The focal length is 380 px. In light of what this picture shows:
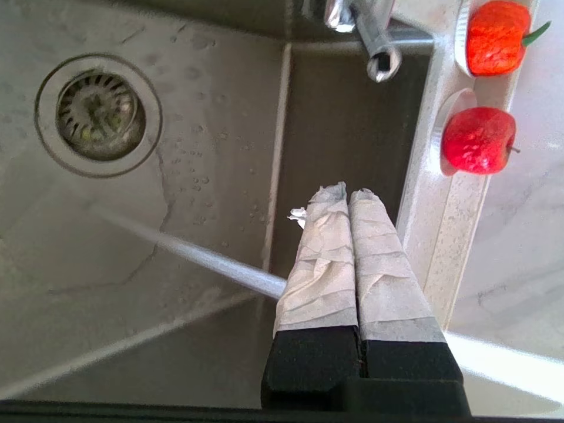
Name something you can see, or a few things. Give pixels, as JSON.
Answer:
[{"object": "water stream", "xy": [195, 255]}]

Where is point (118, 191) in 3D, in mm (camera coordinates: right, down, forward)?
(-160, -20, 384)

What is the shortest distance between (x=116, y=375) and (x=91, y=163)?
0.704 feet

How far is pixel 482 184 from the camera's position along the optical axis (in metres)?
0.48

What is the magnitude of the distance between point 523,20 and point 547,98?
95mm

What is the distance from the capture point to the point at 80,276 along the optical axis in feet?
1.23

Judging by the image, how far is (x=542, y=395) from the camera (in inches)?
18.69

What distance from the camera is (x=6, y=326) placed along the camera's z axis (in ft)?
1.11

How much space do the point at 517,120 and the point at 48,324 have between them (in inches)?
21.89

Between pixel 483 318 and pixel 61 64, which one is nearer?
pixel 61 64

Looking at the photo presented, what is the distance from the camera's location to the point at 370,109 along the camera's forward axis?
431 millimetres

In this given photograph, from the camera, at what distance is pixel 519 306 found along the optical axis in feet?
1.57

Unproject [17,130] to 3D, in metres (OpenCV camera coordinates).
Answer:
(-0.211, -0.065, 0.317)

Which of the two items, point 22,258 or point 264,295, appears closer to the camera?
point 22,258

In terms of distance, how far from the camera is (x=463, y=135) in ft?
1.36

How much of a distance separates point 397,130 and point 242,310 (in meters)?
0.32

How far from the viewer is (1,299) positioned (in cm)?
33.3

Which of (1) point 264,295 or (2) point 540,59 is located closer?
(2) point 540,59
